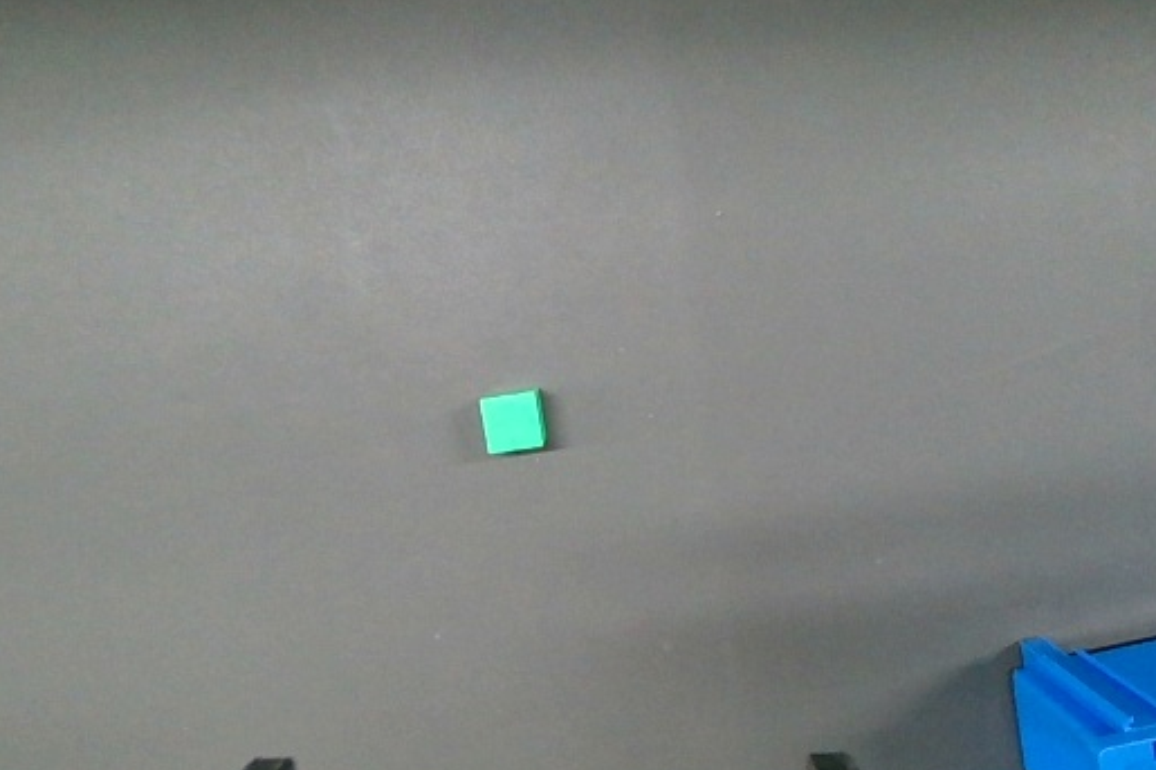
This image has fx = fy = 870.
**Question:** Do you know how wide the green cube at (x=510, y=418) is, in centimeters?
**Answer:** 3.9 centimeters

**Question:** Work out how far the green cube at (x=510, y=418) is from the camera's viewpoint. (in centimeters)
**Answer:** Estimated at 54.3 centimeters.

